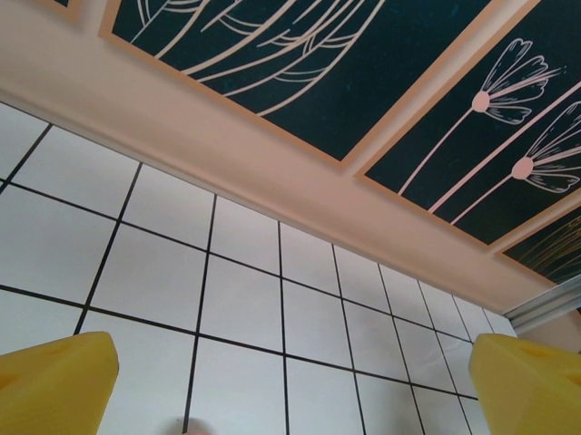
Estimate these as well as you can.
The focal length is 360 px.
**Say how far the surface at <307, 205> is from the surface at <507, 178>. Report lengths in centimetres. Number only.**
30.3

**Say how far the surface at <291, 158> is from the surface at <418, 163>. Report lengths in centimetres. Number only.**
18.0

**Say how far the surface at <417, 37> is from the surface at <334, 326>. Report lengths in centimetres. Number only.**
34.9

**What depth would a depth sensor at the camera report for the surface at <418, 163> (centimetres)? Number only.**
50.5

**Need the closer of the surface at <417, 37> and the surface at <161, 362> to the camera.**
surface at <161, 362>

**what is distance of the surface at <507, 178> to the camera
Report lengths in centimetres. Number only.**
53.3

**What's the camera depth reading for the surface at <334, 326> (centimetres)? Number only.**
45.4

